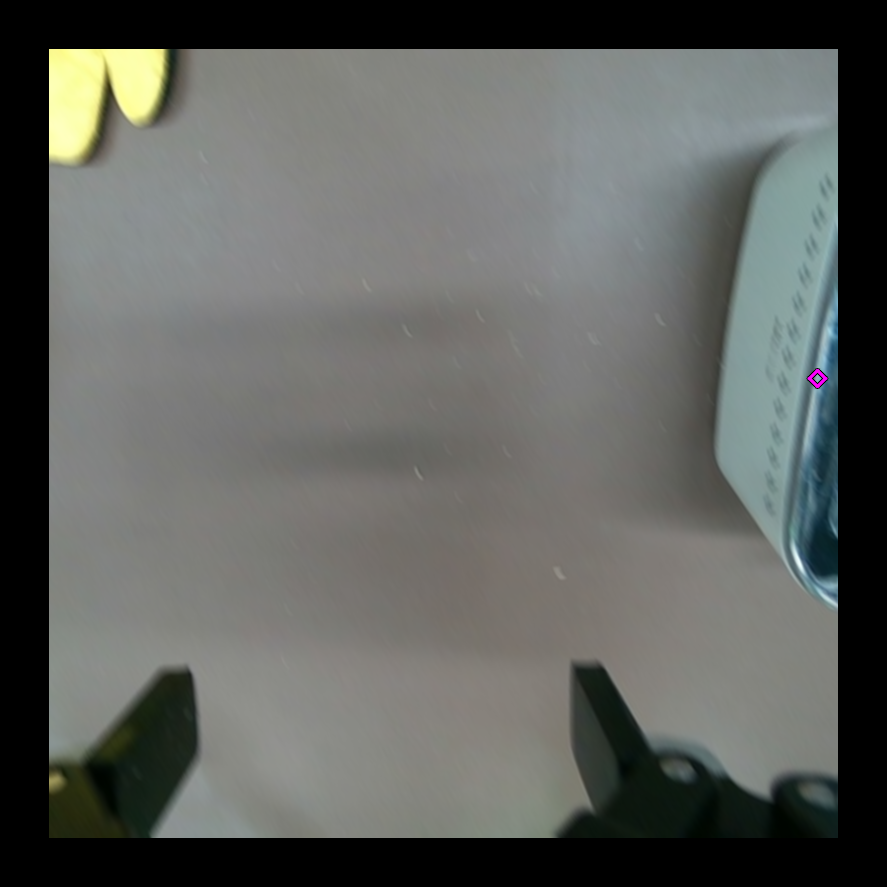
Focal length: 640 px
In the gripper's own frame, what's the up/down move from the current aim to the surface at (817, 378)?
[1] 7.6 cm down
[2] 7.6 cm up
2
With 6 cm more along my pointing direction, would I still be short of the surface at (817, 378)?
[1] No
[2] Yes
2
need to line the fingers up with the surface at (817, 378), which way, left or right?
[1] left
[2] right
2
